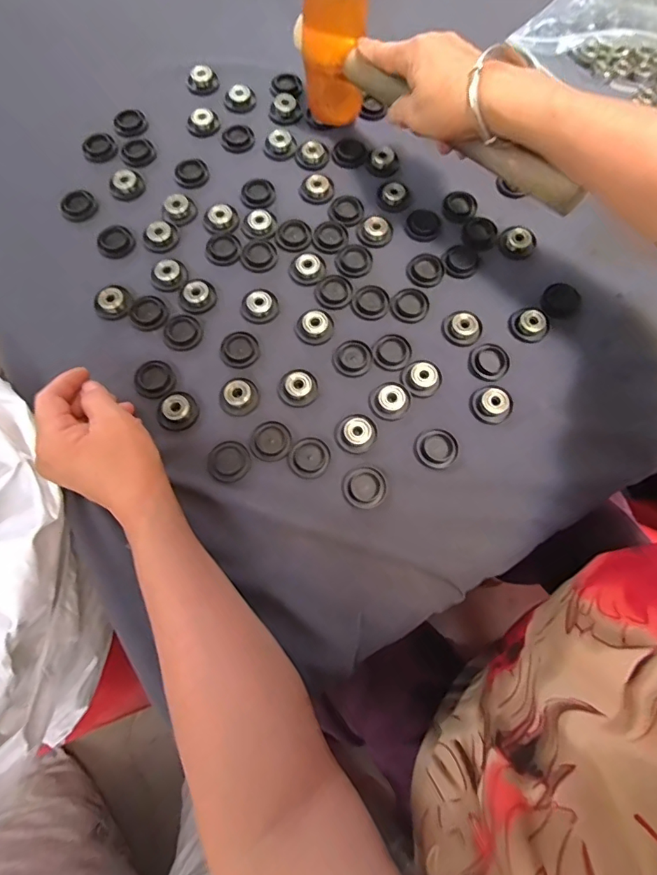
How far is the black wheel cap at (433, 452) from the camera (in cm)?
38.5
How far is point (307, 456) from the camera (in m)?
0.378
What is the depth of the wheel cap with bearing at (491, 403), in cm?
39.7
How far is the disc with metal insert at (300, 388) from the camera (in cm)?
40.1
